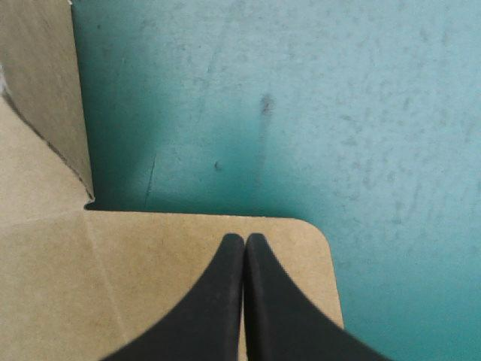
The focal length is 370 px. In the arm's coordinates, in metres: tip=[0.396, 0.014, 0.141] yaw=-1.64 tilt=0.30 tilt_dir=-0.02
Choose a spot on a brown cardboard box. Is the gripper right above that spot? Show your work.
Brown cardboard box: pixel (89, 277)
Going straight down, the gripper lands at: (243, 229)
Gap right in the picture ≈ -0.068 m
Gap up in the picture ≈ -0.023 m
Picture right, in the arm's axes = (cos(yaw), sin(yaw)) = (cos(-1.64), sin(-1.64)) = (-0.069, -0.998)
Picture up, in the arm's axes = (-sin(yaw), cos(yaw)) = (0.998, -0.069)
Move = gap right · picture right + gap up · picture up = -0.068 · (-0.069, -0.998) + (-0.023) · (0.998, -0.069) = (-0.018, 0.069) m
Goal = tip + move = (0.396, 0.014) + (-0.018, 0.069) = (0.378, 0.083) m
Length of the move = √((-0.018)² + 0.069²) = 0.071 m
Lined up (within 0.02 m)? 0.071 ≥ 0.02, so no
